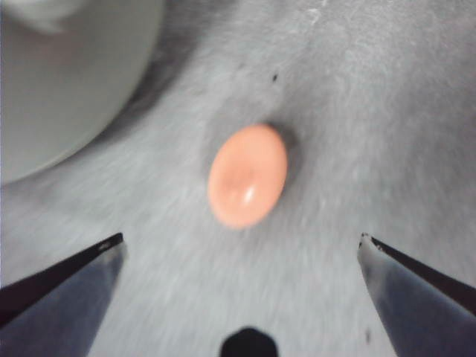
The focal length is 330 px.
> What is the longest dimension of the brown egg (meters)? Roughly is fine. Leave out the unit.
0.06
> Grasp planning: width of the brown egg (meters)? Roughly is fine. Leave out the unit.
0.04
